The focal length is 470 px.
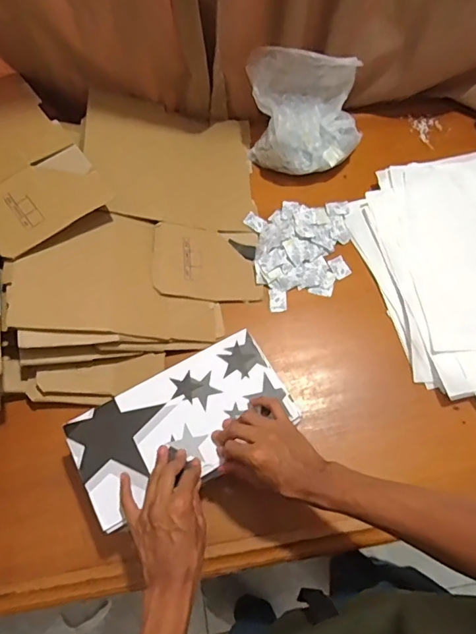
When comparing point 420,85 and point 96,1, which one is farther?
point 420,85

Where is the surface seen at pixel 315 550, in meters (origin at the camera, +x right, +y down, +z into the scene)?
(0.108, 0.325, 0.648)

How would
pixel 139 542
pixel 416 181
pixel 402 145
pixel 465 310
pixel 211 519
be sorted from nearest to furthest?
pixel 139 542 → pixel 211 519 → pixel 465 310 → pixel 416 181 → pixel 402 145

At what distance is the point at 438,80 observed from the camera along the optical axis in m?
0.87

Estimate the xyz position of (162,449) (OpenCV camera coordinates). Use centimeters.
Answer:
(-9.7, 17.0, 60.0)

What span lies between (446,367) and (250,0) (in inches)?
25.54

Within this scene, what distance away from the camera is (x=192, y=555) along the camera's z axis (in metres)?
0.50

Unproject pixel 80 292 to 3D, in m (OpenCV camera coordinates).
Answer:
(-0.239, -0.036, 0.708)

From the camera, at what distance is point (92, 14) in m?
0.70

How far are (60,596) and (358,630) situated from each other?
441mm

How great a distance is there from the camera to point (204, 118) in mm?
921

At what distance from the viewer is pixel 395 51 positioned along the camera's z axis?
83.9 centimetres

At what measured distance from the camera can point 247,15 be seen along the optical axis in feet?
2.49

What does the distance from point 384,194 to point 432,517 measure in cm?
56.3

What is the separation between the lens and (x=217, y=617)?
4.188ft

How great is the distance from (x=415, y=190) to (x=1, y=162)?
2.313 feet

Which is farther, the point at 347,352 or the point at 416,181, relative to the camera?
the point at 416,181

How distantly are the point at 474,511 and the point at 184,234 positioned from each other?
0.58 metres

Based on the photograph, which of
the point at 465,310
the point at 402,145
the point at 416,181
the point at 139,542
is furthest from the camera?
the point at 402,145

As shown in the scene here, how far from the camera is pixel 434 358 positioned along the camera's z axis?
2.372ft

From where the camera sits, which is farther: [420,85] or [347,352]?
[420,85]

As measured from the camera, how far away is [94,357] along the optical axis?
0.71 metres

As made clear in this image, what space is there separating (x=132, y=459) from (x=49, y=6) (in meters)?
0.67
